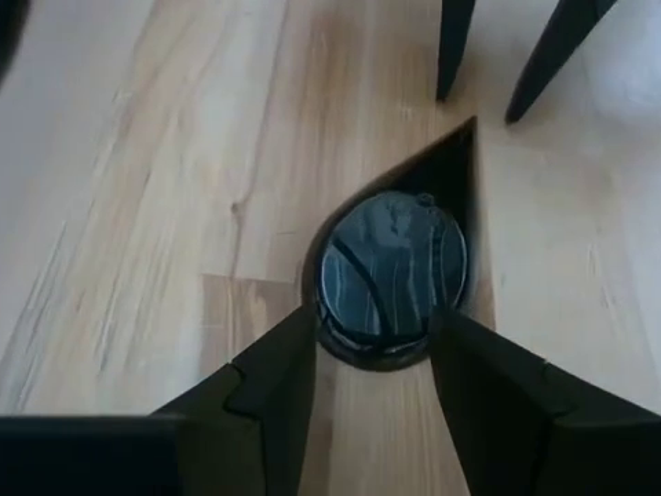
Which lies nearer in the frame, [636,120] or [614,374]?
[614,374]

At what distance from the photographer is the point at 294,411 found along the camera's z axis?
0.08 m

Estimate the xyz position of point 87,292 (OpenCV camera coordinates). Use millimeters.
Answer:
(-69, 13, 127)

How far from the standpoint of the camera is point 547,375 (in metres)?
0.07

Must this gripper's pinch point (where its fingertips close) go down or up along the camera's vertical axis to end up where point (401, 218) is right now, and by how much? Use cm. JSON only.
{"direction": "up", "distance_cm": 2.9}

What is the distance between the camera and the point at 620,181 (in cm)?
15.1

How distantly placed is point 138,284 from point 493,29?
6.71 inches

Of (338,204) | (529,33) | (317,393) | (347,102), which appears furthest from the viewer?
(529,33)

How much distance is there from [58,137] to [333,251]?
103 millimetres

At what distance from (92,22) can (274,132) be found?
0.307 ft

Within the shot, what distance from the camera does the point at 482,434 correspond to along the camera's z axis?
77 millimetres

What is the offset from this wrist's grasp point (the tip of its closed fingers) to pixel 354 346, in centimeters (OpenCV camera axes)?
(-0.5, 0.7, 1.1)

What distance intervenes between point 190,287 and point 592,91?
0.17m

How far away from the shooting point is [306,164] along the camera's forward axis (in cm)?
15.0

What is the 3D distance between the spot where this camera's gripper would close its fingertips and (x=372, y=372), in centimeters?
1.6

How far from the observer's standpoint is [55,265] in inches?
5.12

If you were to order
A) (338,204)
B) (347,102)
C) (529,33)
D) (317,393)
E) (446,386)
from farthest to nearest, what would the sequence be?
(529,33) > (347,102) > (338,204) > (317,393) > (446,386)

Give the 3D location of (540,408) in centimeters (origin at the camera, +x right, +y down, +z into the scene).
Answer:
(2.9, 2.2, 6.0)

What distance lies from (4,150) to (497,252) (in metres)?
0.16

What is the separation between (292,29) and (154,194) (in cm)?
9.1

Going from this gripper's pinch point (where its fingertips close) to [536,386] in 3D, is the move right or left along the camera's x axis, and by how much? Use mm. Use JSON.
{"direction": "right", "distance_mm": 20}

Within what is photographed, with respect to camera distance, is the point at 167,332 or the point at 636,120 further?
the point at 636,120

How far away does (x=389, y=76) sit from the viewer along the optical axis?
0.17m

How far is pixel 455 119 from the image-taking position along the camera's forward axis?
0.531ft

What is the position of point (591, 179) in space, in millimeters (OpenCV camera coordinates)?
(89, -23, 151)

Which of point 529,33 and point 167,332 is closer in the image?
point 167,332

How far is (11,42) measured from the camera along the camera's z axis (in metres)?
0.17
